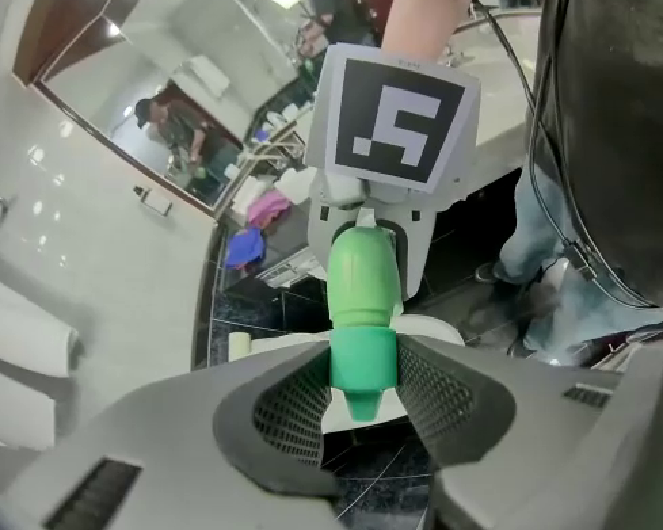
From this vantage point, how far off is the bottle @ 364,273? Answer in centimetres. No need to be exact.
10 centimeters.
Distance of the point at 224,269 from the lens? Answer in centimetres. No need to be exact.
89 centimeters.
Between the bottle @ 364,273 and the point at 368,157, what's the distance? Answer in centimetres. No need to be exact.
6 centimeters.
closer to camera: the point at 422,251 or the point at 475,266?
The point at 422,251.
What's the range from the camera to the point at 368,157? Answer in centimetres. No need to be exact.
9 centimeters.
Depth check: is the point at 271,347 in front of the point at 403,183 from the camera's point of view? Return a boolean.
False
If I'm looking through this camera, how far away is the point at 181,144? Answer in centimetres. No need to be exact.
77 centimeters.
